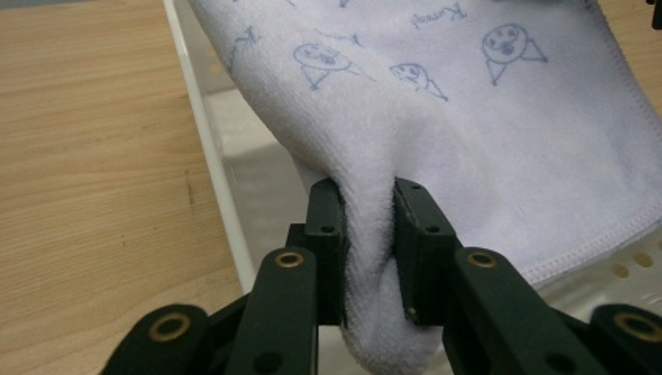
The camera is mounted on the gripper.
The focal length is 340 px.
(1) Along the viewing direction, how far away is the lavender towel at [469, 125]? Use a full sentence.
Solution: The lavender towel at [469, 125] is at a depth of 15.4 cm.
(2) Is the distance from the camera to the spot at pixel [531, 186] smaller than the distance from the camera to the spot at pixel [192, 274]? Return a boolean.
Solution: true
